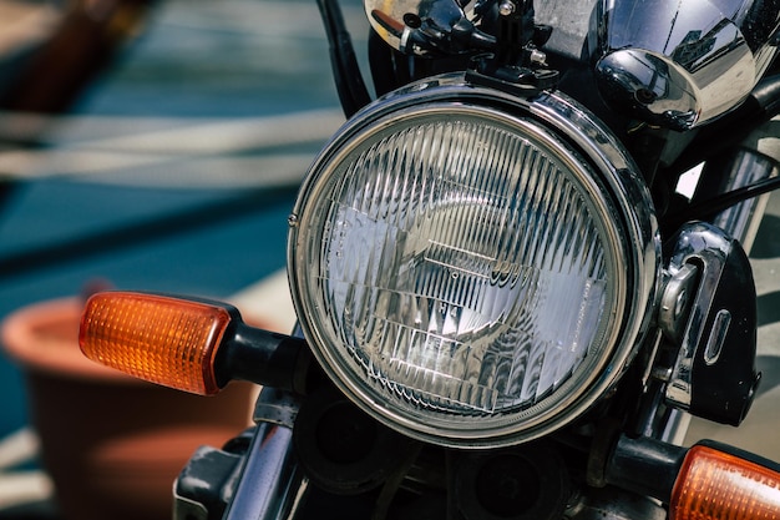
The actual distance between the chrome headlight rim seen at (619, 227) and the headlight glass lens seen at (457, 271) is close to 9.3 cm.
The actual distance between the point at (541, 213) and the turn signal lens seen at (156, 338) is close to 23.5 cm.
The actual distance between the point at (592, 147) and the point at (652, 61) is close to 5.4 cm.
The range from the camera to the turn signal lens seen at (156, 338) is 98.0 cm.
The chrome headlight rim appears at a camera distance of 84.3 cm.
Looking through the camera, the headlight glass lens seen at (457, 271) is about 89.7 cm away.
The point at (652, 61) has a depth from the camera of 85.8 cm.
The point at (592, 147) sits 84.1 cm from the camera.
